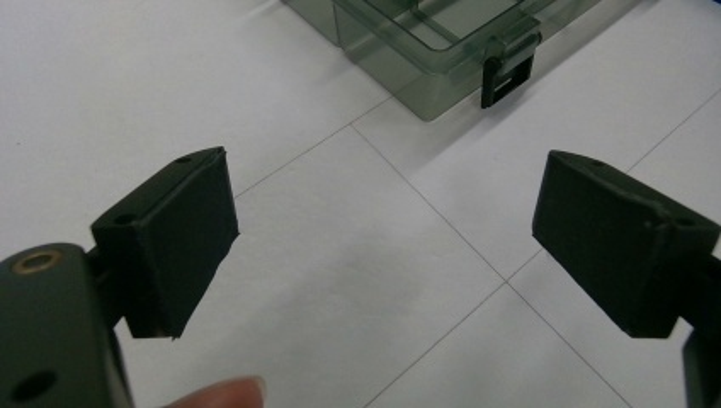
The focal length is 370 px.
The distance between the lens and the spot at pixel (85, 226) is 150 millimeters.
The spot at pixel (363, 376) lies at a distance from the spot at pixel (85, 226) of about 126 millimeters.
With the spot at pixel (363, 376) set to zero depth, the spot at pixel (165, 92) sits at 62 millimeters.
From where the picture was taken, the spot at pixel (73, 226) is about 150 millimeters away.
Along the camera's viewing axis, the spot at pixel (329, 191) is 152 millimeters out.
The spot at pixel (332, 228) has a depth from the camera of 144 millimeters.
